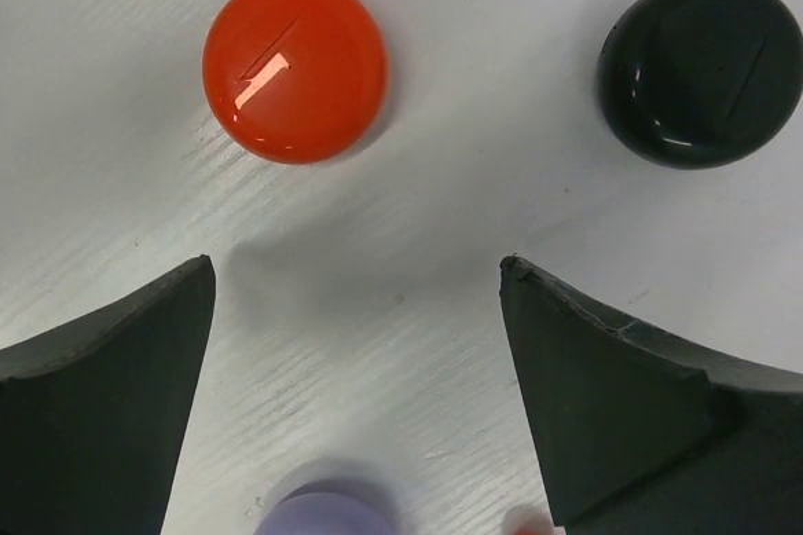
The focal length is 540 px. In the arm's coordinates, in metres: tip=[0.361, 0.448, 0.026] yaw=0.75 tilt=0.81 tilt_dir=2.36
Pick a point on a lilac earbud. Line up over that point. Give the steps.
Lilac earbud: pixel (322, 513)
Going straight down, the gripper lands at: (357, 261)
Gap right in the picture ≈ -0.009 m
Gap up in the picture ≈ -0.073 m
Picture right, in the arm's axes = (cos(yaw), sin(yaw)) = (cos(0.75), sin(0.75)) = (0.732, 0.682)
Picture up, in the arm's axes = (-sin(yaw), cos(yaw)) = (-0.682, 0.732)
Move = gap right * picture right + gap up * picture up = -0.009 * (0.732, 0.682) + (-0.073) * (-0.682, 0.732) = (0.043, -0.060) m
New position = tip + move = (0.361, 0.448) + (0.043, -0.060) = (0.404, 0.388) m
Distance to move = sqrt(0.043^2 + (-0.060)^2) = 0.074 m
Lined up to begin with (within 0.02 m)? 0.074 >= 0.02, so no
